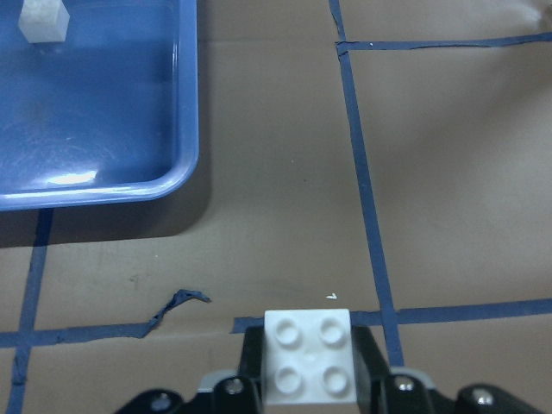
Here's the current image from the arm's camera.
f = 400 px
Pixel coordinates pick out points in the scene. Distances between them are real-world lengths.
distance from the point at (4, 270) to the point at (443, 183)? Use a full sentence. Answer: The actual distance between the point at (4, 270) and the point at (443, 183) is close to 32.4 cm.
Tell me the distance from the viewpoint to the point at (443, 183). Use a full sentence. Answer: The z-distance from the camera to the point at (443, 183) is 31.1 cm.
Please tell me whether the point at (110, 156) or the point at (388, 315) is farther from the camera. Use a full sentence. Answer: Between the point at (388, 315) and the point at (110, 156), the one that lies farther from the camera is the point at (110, 156).
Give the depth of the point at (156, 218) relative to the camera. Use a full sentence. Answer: The estimated depth of the point at (156, 218) from the camera is 29.2 cm.
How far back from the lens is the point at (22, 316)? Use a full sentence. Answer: Seen from the camera, the point at (22, 316) lies at a depth of 26.2 cm.
